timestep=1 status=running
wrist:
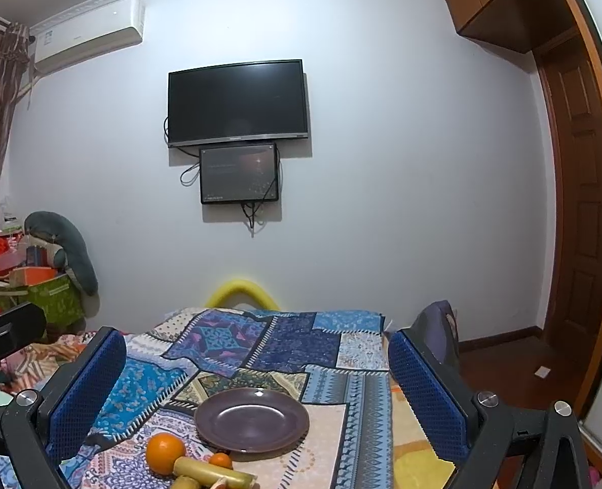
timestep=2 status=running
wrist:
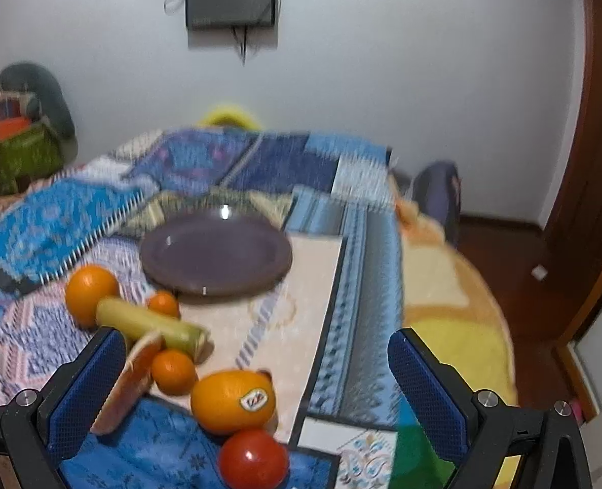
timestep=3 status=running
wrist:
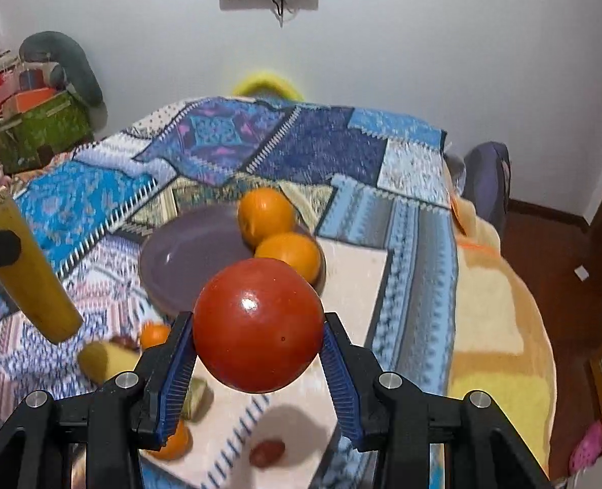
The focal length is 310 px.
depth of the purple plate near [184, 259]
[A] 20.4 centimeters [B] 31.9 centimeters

B

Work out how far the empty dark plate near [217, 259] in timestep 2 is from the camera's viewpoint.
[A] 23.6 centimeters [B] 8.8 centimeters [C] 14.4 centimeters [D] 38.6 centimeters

D

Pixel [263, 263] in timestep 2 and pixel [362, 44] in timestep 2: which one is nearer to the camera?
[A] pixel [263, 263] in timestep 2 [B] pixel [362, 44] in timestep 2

A

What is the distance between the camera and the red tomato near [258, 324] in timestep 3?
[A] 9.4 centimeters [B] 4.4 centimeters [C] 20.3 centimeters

A

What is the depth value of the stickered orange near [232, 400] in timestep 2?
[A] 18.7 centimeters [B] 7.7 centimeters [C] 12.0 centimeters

A

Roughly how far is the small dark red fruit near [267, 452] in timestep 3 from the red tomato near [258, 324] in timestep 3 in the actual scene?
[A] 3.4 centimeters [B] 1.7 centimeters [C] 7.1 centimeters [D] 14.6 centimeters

D

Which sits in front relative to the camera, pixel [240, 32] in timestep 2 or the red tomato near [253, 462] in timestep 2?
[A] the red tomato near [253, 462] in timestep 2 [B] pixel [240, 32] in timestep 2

A

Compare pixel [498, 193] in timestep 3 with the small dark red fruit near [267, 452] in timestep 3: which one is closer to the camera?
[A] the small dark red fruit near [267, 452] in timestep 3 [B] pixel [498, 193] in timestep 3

A

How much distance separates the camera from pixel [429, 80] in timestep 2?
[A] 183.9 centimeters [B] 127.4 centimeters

B

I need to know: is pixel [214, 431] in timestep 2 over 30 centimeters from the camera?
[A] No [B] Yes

A

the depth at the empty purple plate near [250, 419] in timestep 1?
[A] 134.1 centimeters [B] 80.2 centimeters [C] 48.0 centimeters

C

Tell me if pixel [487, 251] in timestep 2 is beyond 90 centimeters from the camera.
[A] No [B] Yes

B

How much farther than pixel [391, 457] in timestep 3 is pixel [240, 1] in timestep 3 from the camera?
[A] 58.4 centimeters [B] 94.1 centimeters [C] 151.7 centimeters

B

